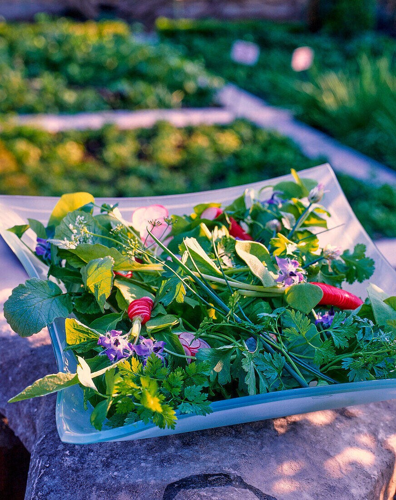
**Question:** 4 centimeters wide hole, the white flower cluster at column 75, row 235 pass or not
A) Yes B) No
**Answer:** A

**Question:** what's the real distance the pale green leaf at column 46, row 386 to the white flower cluster at column 75, row 235
A) 16.6 centimeters B) 8.7 centimeters C) 4.6 centimeters
**Answer:** A

**Question:** In this picture, how far from the camera is the white flower cluster at column 75, row 235?
A) 81.1 centimeters B) 115.1 centimeters C) 57.1 centimeters D) 163.4 centimeters
**Answer:** C

